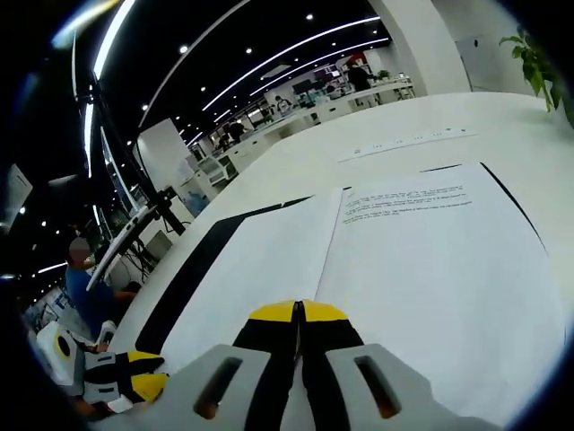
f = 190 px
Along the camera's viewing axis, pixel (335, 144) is 45.1 centimeters out.
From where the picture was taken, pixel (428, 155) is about 21.7 centimeters away.
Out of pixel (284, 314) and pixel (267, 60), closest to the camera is pixel (284, 314).
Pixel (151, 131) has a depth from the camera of 320.8 centimeters.
